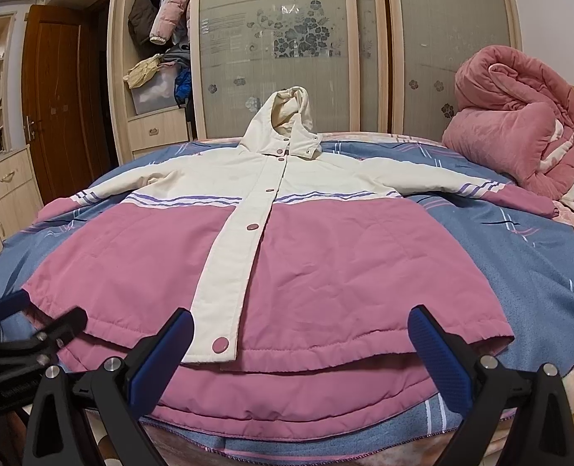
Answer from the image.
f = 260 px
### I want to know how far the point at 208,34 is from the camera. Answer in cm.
95.2 cm

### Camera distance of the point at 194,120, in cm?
123.9 cm

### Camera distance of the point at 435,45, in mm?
856 mm

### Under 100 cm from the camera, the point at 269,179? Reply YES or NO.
YES

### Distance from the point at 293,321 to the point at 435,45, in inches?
55.3 in

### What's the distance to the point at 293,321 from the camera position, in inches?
7.6 in

